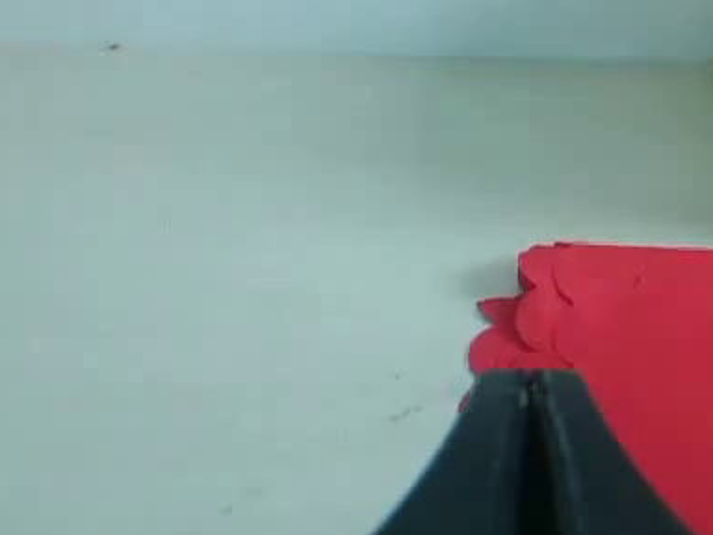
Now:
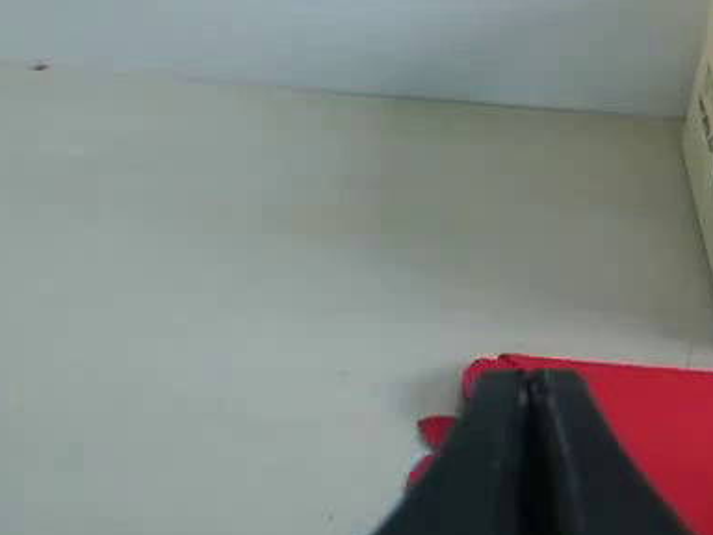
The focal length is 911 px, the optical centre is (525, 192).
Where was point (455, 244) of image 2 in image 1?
[503, 166]
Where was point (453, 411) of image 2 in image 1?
[508, 293]
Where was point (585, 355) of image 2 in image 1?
[636, 247]
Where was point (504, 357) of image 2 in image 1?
[558, 246]
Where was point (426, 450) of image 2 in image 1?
[485, 325]
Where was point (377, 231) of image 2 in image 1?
[427, 159]
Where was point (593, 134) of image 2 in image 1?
[632, 79]
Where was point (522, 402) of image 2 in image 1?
on the gripper
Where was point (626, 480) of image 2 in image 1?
on the gripper
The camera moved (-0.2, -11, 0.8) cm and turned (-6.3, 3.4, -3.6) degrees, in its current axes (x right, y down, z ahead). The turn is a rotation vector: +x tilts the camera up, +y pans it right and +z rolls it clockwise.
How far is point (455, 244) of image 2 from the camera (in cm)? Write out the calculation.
Same point in image 1: (503, 166)
Lens distortion: small
Without the rotation = (503, 166) rotated by (6.3, -3.4, 3.6) degrees = (453, 62)
Disparity in y = 62 - 244 = -182 px
Pixels from centre = 62 - 192 = -130 px
Depth = (focal length * move down - pixels from centre * move ahead) / disparity = (911 * (-11) - (-130) * 0.8) / (-182) = (-10021 - (-104)) / (-182) = -9917 / (-182) = 54.5 cm
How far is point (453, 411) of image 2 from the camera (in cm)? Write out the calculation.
Same point in image 1: (508, 293)
Lens distortion: small
Without the rotation = (508, 293) rotated by (6.3, -3.4, 3.6) degrees = (451, 190)
Disparity in y = 190 - 411 = -221 px
Pixels from centre = 190 - 192 = -2 px
Depth = (focal length * move down - pixels from centre * move ahead) / disparity = (911 * (-11) - (-2) * 0.8) / (-221) = (-10021 - (-1.6)) / (-221) = -10019.4 / (-221) = 45.3 cm
